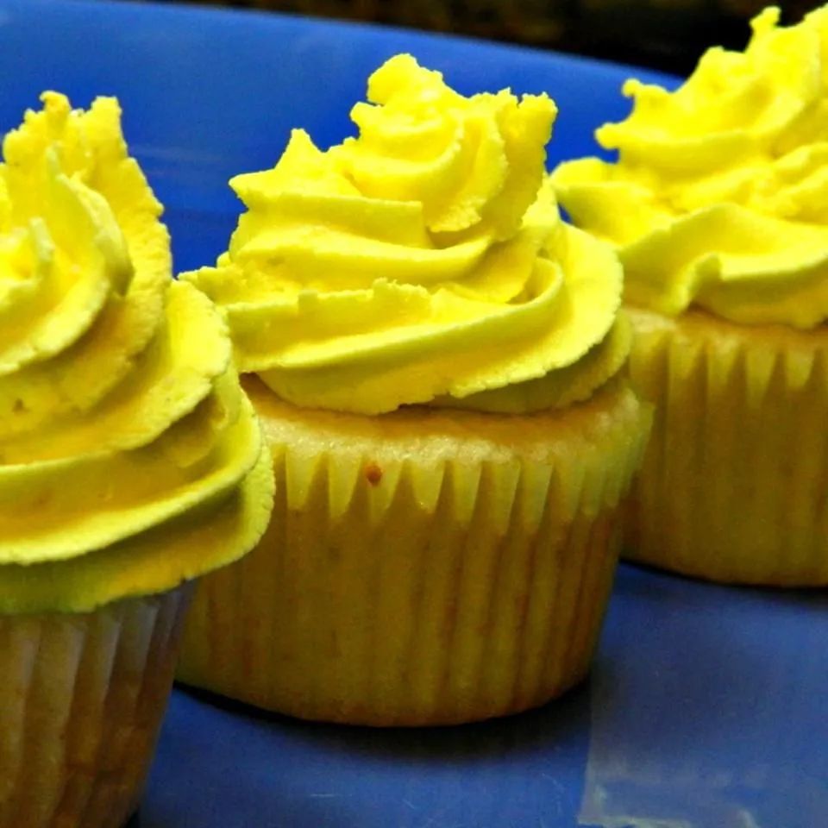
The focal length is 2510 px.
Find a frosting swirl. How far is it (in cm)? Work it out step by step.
Pixel: (417, 262)
Edge pixels: (185, 276), (620, 276)
Apparent size = 620 - 185 = 435 px
Real size ≈ 6.1 cm
Distance from the camera = focal length × real size / apparent size = 2510 × 6.1 / 435 = 35.2 cm
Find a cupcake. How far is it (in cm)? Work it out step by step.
Pixel: (422, 417)
Edge pixels: (406, 723), (437, 76)
Apparent size = √((437 - 406)² + (723 - 76)²) = 648 px
Real size ≈ 9.1 cm
Distance from the camera = focal length × real size / apparent size = 2510 × 9.1 / 648 = 35.2 cm
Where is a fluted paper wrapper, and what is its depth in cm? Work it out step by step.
Pixel: (420, 563)
Edge pixels: (178, 670), (641, 453)
Apparent size = √((641 - 178)² + (670 - 453)²) = 511 px
Real size ≈ 7.2 cm
Distance from the camera = focal length × real size / apparent size = 2510 × 7.2 / 511 = 35.4 cm
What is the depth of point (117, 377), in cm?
29.3
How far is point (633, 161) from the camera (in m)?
0.415
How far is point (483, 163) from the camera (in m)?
0.353
